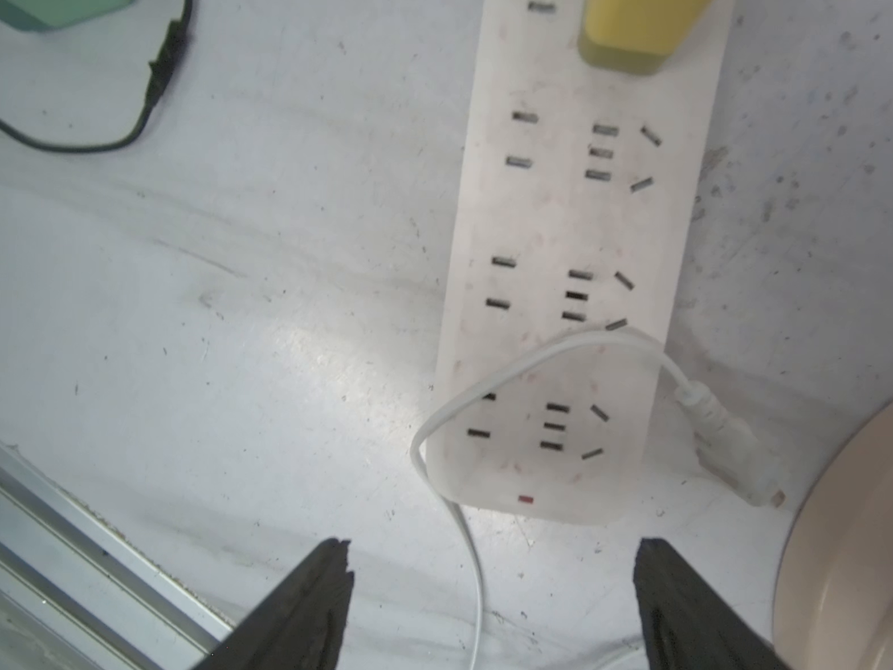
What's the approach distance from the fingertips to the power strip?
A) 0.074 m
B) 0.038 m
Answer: A
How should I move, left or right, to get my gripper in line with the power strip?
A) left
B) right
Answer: B
